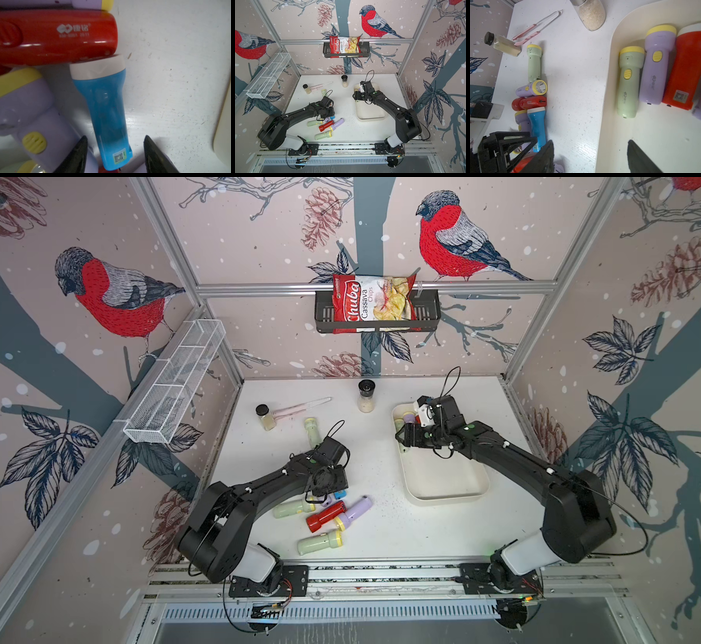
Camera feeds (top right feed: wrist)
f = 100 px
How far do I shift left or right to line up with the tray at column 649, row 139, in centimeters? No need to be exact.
right 11
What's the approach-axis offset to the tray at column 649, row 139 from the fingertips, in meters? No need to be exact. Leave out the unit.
0.07
